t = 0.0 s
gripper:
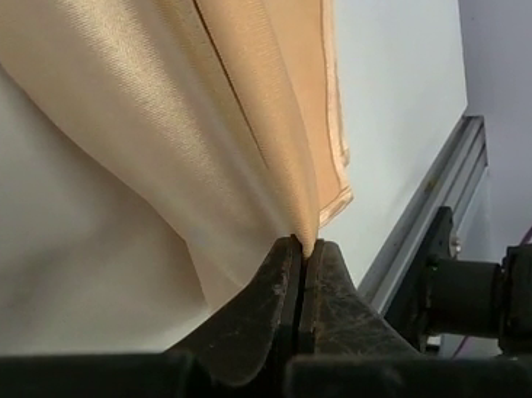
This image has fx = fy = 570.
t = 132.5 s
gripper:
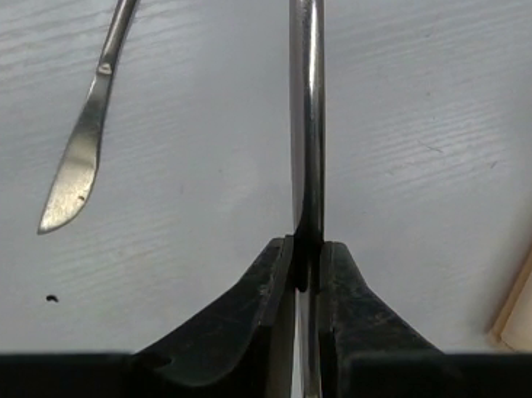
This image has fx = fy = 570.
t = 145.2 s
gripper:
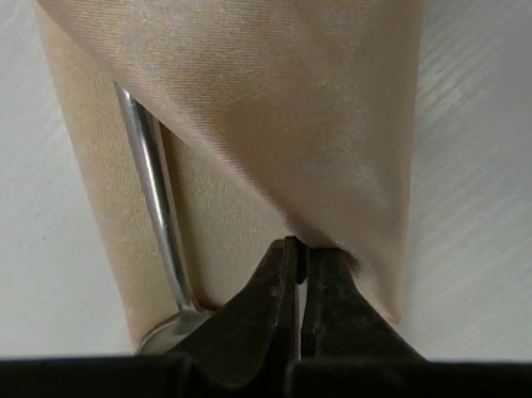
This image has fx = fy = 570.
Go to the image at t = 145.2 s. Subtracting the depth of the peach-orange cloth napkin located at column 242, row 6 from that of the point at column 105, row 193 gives 42 millimeters.
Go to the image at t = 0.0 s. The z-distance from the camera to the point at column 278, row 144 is 144 millimeters.
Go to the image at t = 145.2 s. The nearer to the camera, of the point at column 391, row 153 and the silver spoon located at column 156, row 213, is the point at column 391, row 153.
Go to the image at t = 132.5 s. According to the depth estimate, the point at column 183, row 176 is 252 millimeters from the camera.
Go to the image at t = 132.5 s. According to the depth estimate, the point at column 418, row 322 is 286 millimeters from the camera.
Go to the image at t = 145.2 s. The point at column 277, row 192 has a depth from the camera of 146 millimeters.
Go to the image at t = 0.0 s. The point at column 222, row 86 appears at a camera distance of 140 millimeters.
